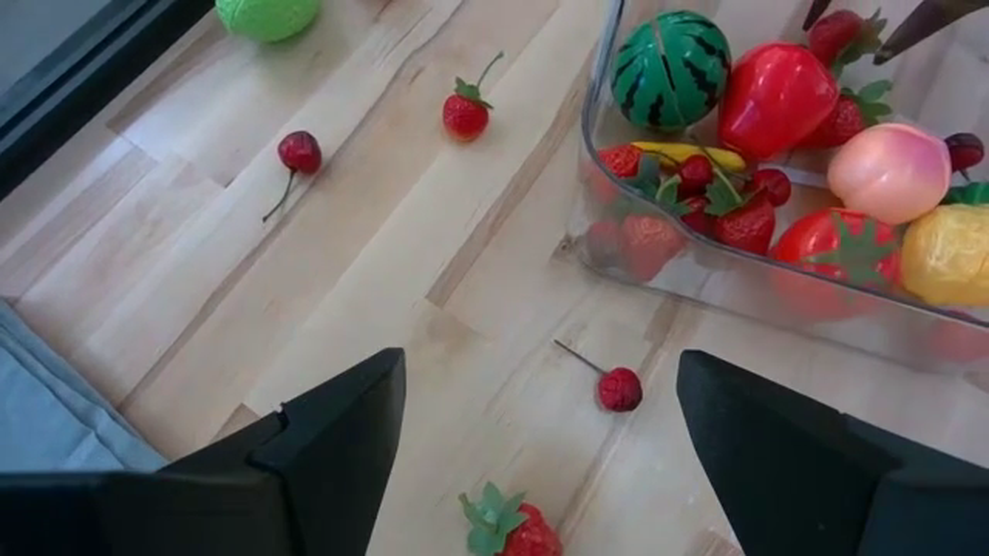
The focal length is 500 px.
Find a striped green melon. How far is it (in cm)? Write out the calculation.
Position in the image: (669, 70)
Edge pixels: (632, 32), (710, 111)
Size in the image = sqrt((710 - 632)^2 + (111 - 32)^2) = 111 px
Physical size: about 5.9 cm
Distance = focal length * physical size / size in the image = 500 * 5.9 / 111 = 26.6 cm
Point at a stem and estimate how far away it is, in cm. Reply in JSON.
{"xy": [581, 359], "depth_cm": 26.2}
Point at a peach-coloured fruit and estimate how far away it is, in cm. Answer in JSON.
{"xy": [887, 172], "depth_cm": 25.2}
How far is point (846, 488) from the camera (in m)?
0.062
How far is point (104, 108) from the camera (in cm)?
29.6
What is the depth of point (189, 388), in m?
0.251
